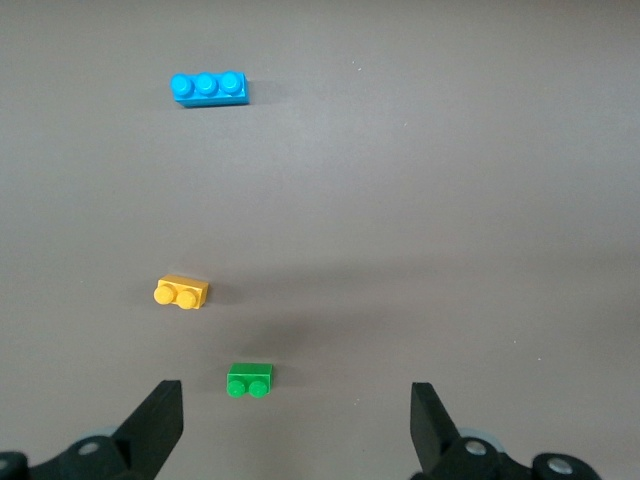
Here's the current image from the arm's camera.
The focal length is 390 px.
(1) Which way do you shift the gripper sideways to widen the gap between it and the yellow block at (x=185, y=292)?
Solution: Right
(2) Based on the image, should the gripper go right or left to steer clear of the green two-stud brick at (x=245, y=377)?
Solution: Right
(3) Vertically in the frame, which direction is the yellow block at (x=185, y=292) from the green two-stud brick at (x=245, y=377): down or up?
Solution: Up
